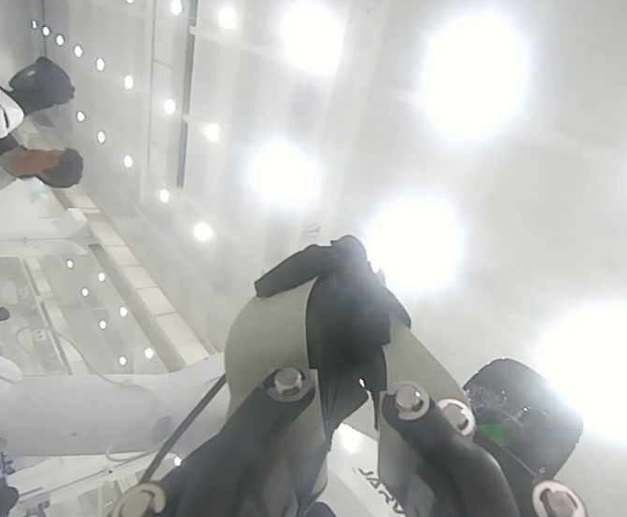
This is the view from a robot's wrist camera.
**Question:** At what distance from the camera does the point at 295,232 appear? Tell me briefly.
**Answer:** That's 6.23 m.

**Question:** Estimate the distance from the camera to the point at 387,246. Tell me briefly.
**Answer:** Roughly 5.38 m from the viewpoint.

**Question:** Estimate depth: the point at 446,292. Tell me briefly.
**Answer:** Estimated at 4.91 m.

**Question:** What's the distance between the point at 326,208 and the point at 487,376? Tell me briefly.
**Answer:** That's roughly 5.46 m.

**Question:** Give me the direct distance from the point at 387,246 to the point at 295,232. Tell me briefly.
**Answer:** I'd say 1.51 m.

